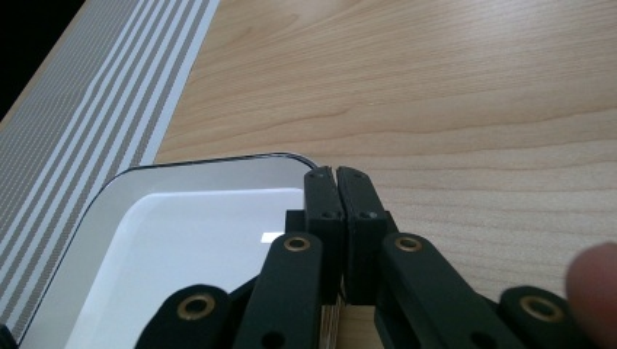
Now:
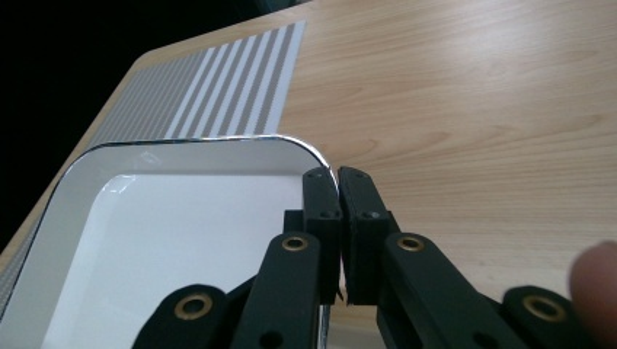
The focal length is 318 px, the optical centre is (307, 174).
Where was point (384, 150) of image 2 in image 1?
[304, 21]
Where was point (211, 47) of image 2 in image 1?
out of view
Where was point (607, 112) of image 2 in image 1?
out of view
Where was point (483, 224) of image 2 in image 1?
[382, 70]
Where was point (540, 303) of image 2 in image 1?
on the gripper
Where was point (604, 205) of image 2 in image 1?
[500, 32]
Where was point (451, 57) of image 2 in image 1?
out of view
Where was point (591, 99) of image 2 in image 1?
out of view
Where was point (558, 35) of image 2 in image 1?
out of view
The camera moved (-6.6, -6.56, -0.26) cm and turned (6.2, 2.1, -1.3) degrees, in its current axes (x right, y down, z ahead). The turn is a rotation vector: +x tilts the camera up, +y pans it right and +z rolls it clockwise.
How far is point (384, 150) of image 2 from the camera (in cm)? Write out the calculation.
Same point in image 1: (304, 21)
Lens distortion: small
With the camera's turn undone = (304, 21) rotated by (-6.2, -2.1, 1.3) degrees = (296, 61)
Parallax in y = 61 − 150 = -89 px
Pixels from centre = 61 − 174 = -113 px
Depth = (focal length × move down − pixels from centre × move ahead) ÷ parallax = (318 × (-6.56) − (-113) × (-0.26)) ÷ (-89) = (-2086.08 − 29.38) ÷ (-89) = -2115.46 ÷ (-89) = 23.8 cm
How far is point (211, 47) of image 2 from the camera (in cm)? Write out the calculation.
Same point in image 1: out of view, so can't triangulate
Estimated depth ≈ 44.7 cm
